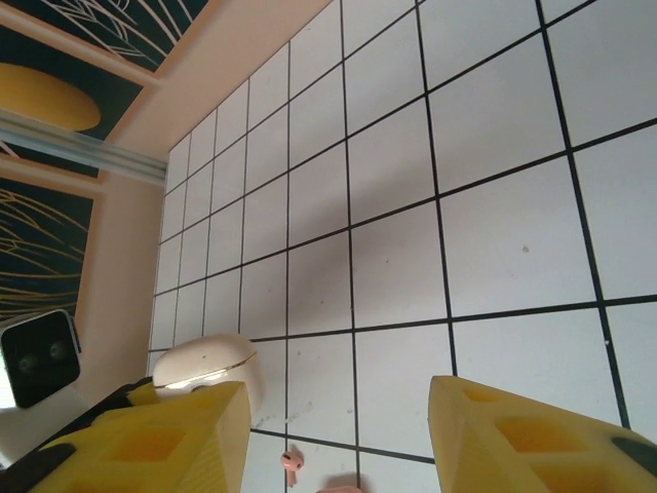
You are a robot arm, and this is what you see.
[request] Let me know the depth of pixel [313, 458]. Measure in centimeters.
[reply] 38.2 cm
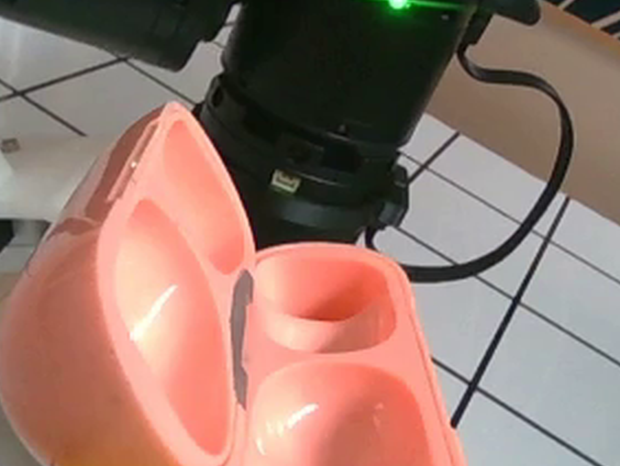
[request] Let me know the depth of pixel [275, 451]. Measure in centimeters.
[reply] 7.7 cm
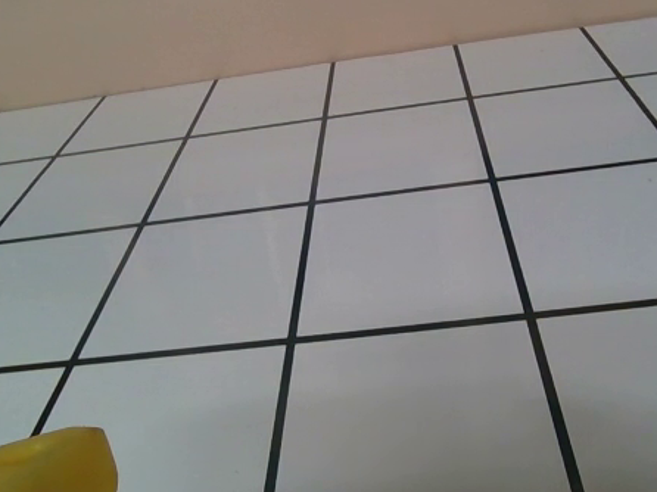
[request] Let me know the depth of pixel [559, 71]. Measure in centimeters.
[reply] 39.0 cm
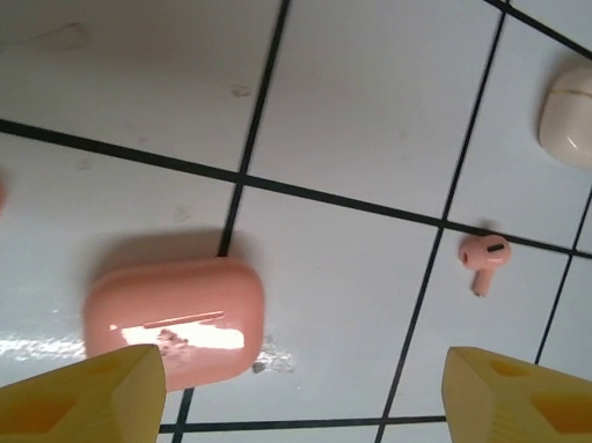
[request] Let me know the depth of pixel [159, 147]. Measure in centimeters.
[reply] 15.2 cm
